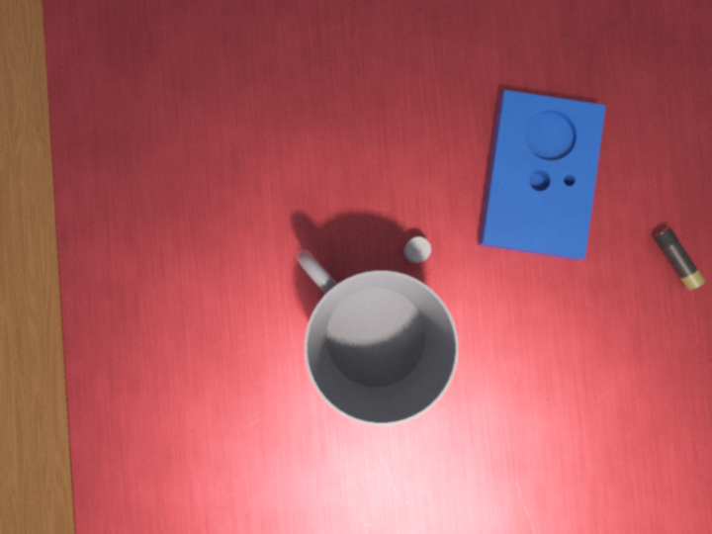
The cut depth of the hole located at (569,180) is 1.7 centimeters.
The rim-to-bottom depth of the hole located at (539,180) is 1.4 centimeters.
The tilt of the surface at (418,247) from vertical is 90 degrees.
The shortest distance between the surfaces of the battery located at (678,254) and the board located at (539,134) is 5.6 centimeters.
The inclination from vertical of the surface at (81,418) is 90 degrees.
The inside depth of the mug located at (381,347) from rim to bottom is 10.1 centimeters.
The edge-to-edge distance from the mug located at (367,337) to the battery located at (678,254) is 19.2 centimeters.
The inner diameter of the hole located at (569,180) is 0.9 centimeters.
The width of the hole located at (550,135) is 4.0 centimeters.
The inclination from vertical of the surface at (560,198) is 90 degrees.
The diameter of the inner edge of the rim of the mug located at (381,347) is 9.2 centimeters.
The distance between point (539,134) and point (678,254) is 14.2 centimeters.
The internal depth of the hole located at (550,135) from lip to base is 0.7 centimeters.
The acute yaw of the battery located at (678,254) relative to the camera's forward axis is 32 degrees.
